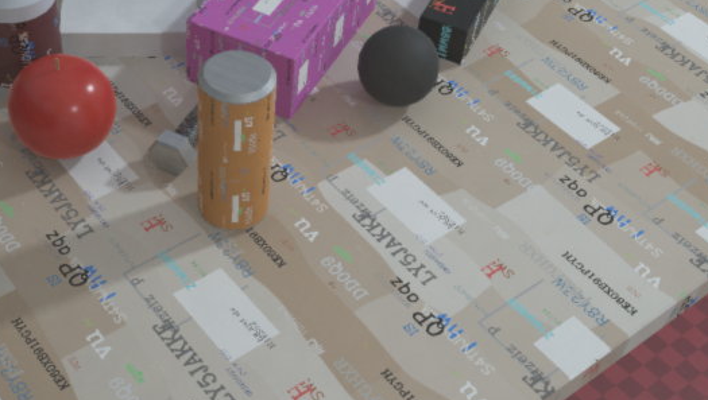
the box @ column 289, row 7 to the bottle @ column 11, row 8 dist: 22.0 centimetres.
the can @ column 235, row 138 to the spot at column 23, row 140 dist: 18.2 centimetres.
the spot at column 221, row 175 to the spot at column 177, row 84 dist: 17.8 centimetres.
